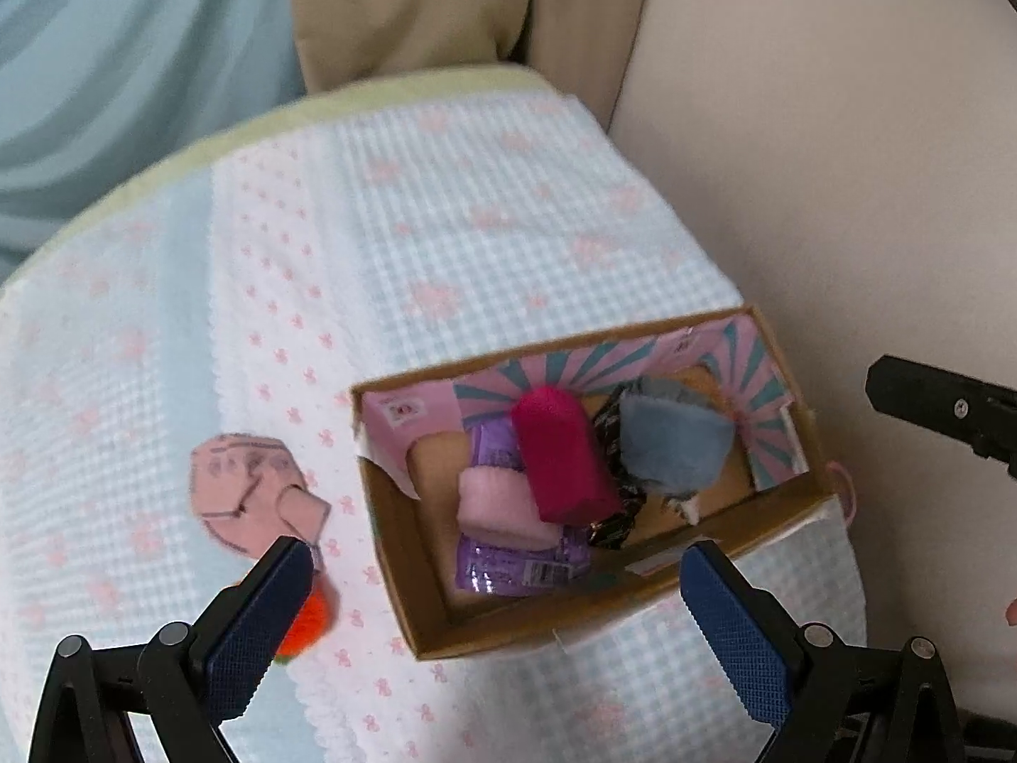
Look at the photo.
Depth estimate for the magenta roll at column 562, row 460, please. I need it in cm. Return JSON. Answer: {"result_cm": 30}
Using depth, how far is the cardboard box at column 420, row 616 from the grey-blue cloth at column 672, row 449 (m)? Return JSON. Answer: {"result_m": 0.19}
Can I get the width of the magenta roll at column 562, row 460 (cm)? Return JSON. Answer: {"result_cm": 5}
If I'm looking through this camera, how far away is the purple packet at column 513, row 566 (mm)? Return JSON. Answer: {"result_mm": 317}
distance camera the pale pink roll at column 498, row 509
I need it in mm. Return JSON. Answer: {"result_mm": 302}
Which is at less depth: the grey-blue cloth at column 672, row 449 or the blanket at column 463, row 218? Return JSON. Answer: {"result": "grey-blue cloth"}
